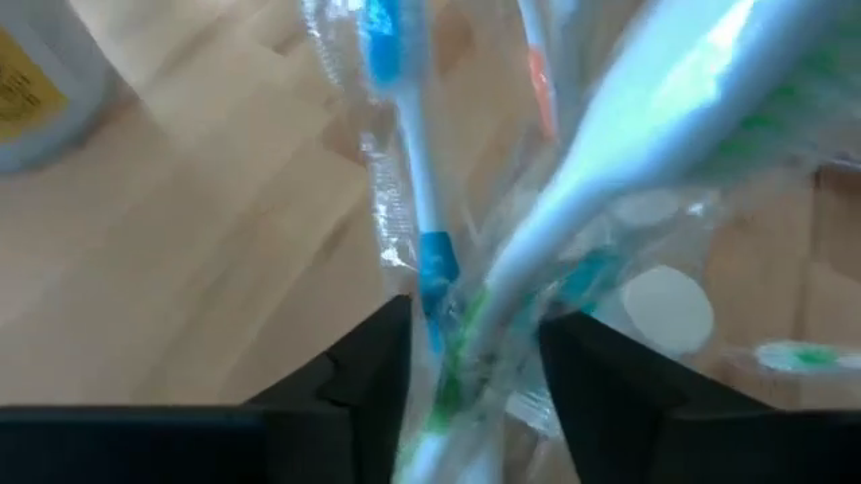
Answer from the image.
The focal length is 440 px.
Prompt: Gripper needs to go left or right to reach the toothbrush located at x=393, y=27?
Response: left

